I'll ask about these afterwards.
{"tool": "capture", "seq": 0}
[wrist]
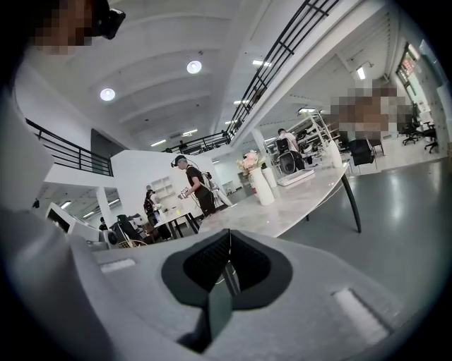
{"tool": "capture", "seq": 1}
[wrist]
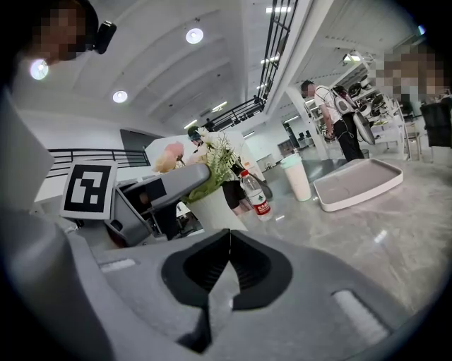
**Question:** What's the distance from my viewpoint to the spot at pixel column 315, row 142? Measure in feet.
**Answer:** 8.3 ft.

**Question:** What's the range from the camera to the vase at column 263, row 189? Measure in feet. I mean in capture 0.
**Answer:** 2.1 ft.

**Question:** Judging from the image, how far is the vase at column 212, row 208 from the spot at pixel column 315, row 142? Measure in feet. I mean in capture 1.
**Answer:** 12.0 ft.

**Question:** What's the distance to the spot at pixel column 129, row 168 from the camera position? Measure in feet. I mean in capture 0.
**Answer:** 10.4 ft.

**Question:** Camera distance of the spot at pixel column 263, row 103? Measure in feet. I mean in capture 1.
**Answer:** 15.4 ft.

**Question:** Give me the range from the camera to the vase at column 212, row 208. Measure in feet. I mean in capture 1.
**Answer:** 0.6 ft.

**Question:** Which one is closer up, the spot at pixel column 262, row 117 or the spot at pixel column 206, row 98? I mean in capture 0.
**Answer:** The spot at pixel column 262, row 117.

